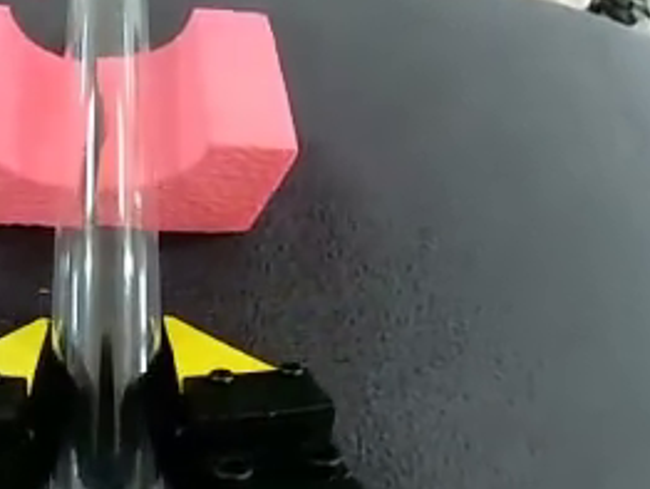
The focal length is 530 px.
Which one is closer up, the point at 160,88 or the point at 532,145? Use a full sentence. For the point at 160,88 versus the point at 532,145, closer to the camera is the point at 160,88.
Which one is more in the foreground, the point at 78,378 or the point at 370,194? Use a full sentence. Looking at the point at 78,378 and the point at 370,194, the camera sits closer to the point at 78,378.
Depth to the point at 172,127, please. Use a full sentence. Seen from the camera, the point at 172,127 lies at a depth of 10.8 centimetres.
How far off is the point at 75,361 from whoever took this picture? Use a full sentence. The camera is separated from the point at 75,361 by 9.2 centimetres.
Is the camera more than 5 centimetres away from the point at 112,8? Answer yes or no. yes
The point at 532,145 to the point at 172,127, how far? Use a full sentence. The 3D distance between the point at 532,145 and the point at 172,127 comes to 14.5 centimetres.
